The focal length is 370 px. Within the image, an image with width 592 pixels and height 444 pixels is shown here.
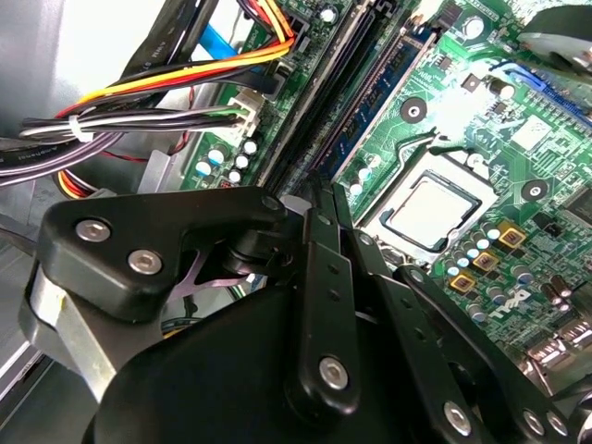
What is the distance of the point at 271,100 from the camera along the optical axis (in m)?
0.153

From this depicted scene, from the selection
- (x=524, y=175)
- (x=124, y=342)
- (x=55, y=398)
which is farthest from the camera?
(x=55, y=398)

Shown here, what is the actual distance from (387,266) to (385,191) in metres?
0.072

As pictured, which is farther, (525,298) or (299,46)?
(525,298)

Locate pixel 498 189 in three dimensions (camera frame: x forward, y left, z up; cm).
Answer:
(18.2, -10.2, 1.5)

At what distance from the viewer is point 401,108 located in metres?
0.167

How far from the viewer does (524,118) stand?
0.164 m

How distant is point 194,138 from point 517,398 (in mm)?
169

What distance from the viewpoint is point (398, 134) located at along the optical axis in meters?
0.173

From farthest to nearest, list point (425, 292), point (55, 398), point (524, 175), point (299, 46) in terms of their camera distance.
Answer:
point (55, 398) > point (524, 175) > point (299, 46) > point (425, 292)

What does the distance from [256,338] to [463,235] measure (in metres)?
0.155

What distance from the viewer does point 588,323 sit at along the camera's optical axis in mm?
209

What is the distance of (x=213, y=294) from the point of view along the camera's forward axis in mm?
252

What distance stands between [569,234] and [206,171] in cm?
19.2

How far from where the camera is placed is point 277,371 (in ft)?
0.226

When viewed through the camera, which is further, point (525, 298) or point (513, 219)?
point (525, 298)

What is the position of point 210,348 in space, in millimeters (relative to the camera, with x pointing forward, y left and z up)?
(67, 15, -24)

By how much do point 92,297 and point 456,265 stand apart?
0.183 m

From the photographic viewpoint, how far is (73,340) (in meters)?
0.073

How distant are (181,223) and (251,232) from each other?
27 mm

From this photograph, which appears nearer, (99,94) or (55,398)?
(99,94)

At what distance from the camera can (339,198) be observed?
0.512ft

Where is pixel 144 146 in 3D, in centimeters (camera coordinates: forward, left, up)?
(20.5, 8.4, 4.1)
